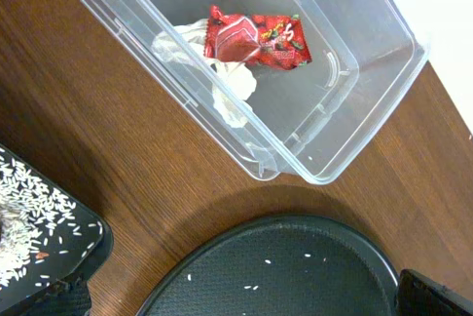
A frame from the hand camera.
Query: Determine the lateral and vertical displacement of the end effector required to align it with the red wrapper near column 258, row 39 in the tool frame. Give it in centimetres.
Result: 1.2 cm right / 5.7 cm up.
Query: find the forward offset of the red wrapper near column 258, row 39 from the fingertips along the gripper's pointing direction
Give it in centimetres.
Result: ~26.2 cm.
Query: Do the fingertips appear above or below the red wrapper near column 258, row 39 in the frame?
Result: Below.
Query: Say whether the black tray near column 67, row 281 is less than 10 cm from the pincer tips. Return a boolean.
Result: True
